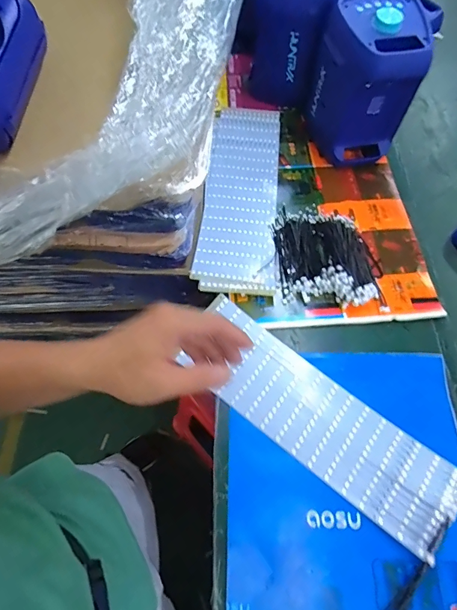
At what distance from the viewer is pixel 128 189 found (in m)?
0.50

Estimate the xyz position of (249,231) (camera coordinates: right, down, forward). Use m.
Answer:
(0.040, -0.140, 0.720)

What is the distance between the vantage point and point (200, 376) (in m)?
0.30

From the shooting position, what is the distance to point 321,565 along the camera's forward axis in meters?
0.49

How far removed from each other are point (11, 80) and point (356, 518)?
0.72 metres

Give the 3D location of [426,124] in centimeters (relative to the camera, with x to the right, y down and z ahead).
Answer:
(42.8, -39.0, 82.3)

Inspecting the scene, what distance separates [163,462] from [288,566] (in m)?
0.75

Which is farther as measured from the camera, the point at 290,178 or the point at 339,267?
the point at 290,178

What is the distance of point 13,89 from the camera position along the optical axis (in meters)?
0.48

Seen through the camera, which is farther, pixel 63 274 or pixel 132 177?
pixel 63 274

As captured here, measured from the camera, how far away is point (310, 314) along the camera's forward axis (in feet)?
2.13

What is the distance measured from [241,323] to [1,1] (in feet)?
1.78

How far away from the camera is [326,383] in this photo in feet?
1.96

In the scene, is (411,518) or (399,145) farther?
(399,145)

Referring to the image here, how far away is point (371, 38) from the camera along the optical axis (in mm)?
588

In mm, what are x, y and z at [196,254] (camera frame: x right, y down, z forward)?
(-57, -92, 685)

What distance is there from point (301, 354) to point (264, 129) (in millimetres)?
501

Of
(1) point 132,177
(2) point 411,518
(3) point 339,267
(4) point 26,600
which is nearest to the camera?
(4) point 26,600

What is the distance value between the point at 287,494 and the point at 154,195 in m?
0.46

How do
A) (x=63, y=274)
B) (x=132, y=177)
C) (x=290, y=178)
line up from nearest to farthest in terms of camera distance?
(x=132, y=177) → (x=63, y=274) → (x=290, y=178)

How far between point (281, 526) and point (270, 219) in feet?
1.68

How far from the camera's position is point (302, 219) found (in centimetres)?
71.7

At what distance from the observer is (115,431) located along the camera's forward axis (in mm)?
1182
